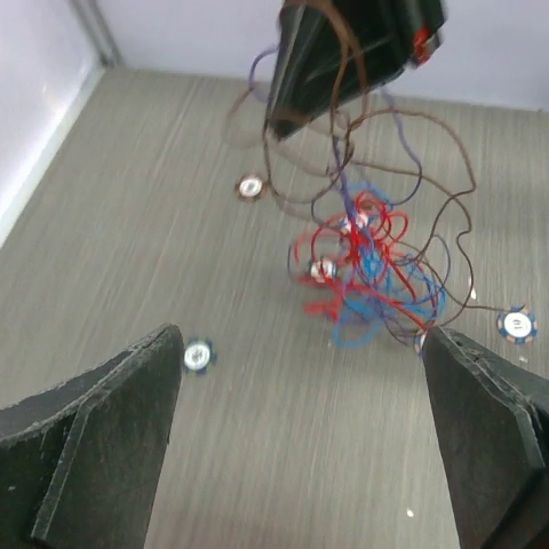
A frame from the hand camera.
the blue-rimmed poker chip at (517, 325) breadth (centimetres): 4
